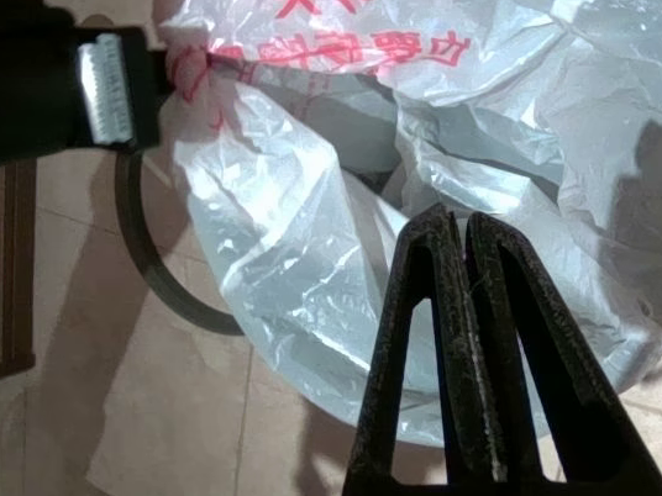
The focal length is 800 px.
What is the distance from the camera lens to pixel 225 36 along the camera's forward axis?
13.32 inches

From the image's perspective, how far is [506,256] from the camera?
111mm

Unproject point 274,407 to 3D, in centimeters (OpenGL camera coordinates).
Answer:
(-5.2, -15.3, -76.6)

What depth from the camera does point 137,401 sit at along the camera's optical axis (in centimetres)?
87.0

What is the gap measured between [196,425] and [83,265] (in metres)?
0.213

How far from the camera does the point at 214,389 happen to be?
80.4cm

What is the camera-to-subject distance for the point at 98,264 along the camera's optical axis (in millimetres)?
865

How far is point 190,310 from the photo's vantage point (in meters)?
0.801

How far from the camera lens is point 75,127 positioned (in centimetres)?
34.2

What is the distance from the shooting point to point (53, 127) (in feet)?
1.101

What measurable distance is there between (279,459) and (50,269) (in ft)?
1.129

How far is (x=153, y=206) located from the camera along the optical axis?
807 mm

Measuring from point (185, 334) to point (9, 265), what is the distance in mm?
233

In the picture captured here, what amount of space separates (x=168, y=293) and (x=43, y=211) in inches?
7.67

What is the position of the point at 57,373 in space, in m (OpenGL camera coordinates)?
(-0.309, -0.143, -0.933)

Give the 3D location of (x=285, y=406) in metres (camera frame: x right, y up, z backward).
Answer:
(-0.041, -0.150, -0.760)
